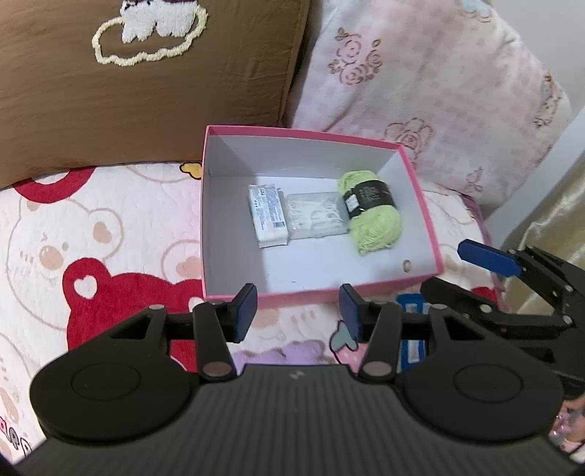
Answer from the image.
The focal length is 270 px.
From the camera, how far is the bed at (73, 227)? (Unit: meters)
0.305 m
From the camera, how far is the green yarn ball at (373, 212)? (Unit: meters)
0.370 m
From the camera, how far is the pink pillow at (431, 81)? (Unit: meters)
0.334 m
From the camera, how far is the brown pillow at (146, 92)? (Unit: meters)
0.276 m
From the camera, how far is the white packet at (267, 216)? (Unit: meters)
0.375 m
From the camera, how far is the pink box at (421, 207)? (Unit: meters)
0.357 m
